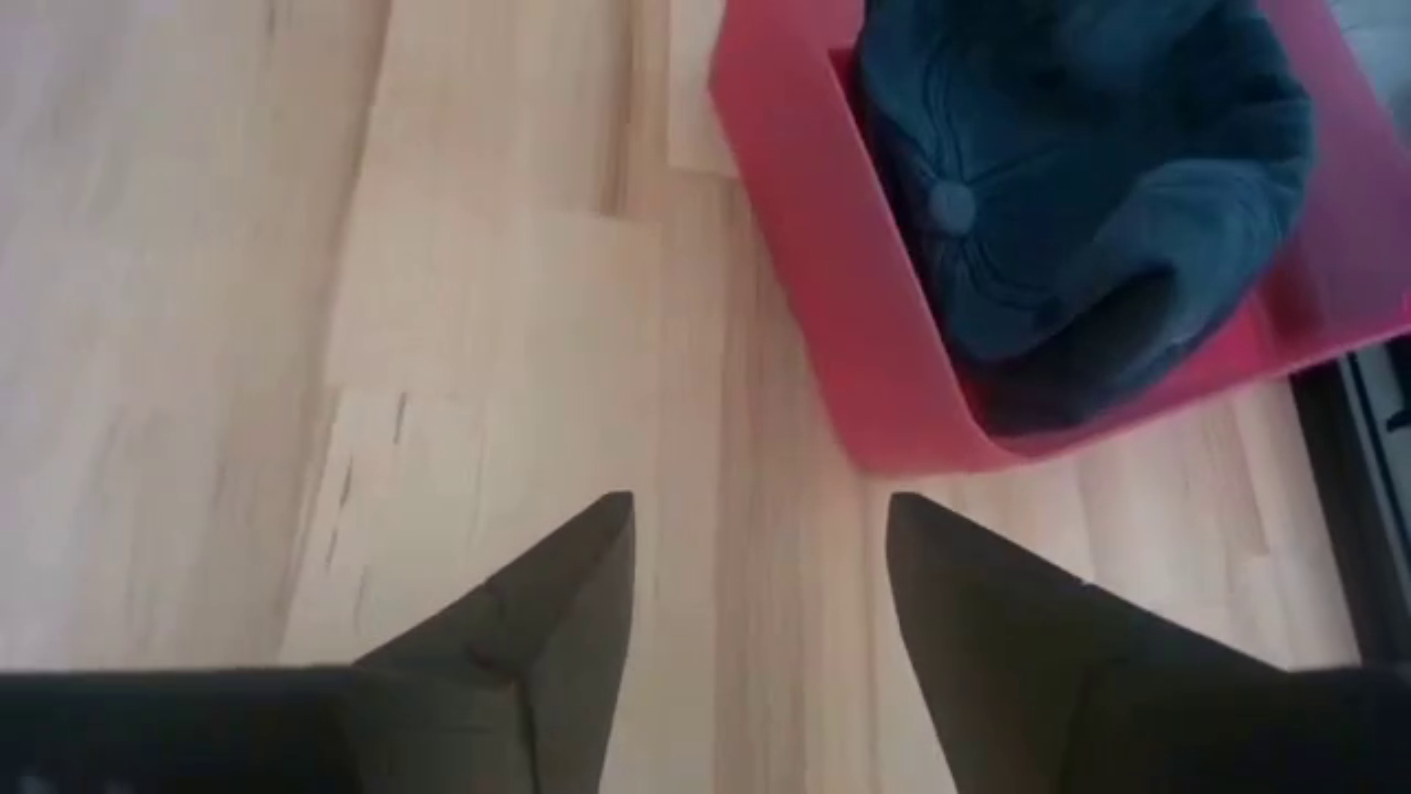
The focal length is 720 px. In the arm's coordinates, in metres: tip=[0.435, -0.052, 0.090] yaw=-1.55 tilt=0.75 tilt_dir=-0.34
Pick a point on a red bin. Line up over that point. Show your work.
Red bin: at (827, 287)
Going straight down, the gripper lands at: (628, 580)
Offset right in the picture: about 0.051 m
Offset up in the picture: about 0.085 m
Picture right, in the arm's axes = (cos(yaw), sin(yaw)) = (cos(-1.55), sin(-1.55)) = (0.021, -1.000)
Picture up, in the arm's axes = (-sin(yaw), cos(yaw)) = (1.000, 0.021)
Move = offset right * picture right + offset up * picture up = 0.051 * (0.021, -1.000) + 0.085 * (1.000, 0.021) = (0.086, -0.049) m
Goal = tip + move = (0.435, -0.052) + (0.086, -0.049) = (0.521, -0.101) m
Length of the move = sqrt(0.086^2 + (-0.049)^2) = 0.099 m
Lined up before moving (within 0.02 m)? 0.099 >= 0.02, so no
